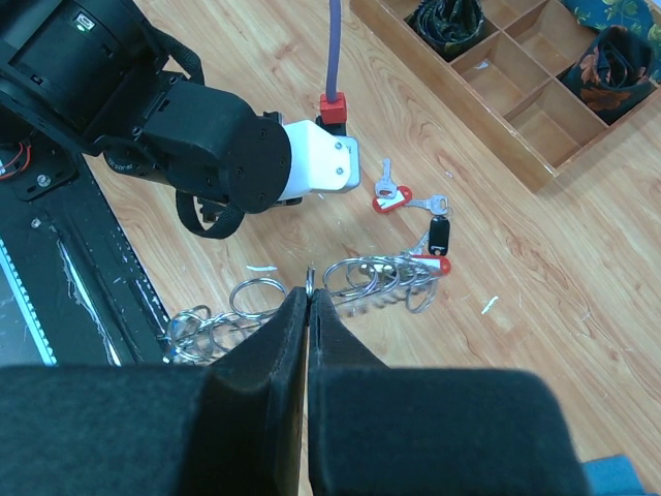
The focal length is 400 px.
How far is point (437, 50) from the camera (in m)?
0.462
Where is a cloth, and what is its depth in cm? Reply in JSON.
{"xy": [450, 25], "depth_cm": 45.2}
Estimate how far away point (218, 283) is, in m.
0.438
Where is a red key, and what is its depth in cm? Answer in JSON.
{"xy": [384, 206], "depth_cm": 45.7}
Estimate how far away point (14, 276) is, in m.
0.440
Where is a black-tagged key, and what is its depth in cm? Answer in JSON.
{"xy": [439, 227], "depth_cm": 44.9}
